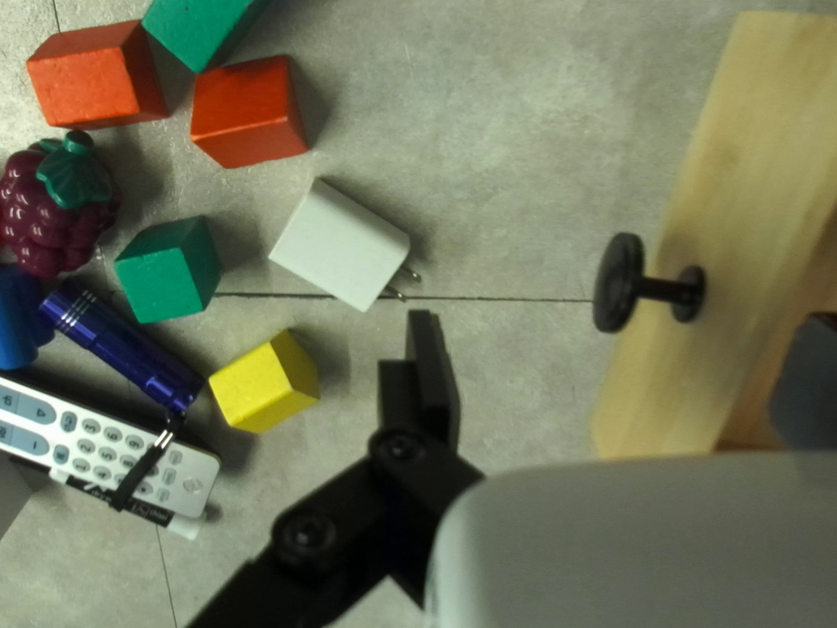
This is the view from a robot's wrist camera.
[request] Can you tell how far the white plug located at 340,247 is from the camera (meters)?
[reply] roughly 0.276 meters
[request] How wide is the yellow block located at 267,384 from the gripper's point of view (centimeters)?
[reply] roughly 5.2 centimeters
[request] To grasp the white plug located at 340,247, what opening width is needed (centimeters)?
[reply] roughly 5.2 centimeters
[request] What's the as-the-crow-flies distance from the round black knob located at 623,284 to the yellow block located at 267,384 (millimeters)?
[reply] roughly 175 millimeters
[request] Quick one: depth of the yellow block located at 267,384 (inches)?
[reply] roughly 11.7 inches
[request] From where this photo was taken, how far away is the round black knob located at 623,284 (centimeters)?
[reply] roughly 17.5 centimeters
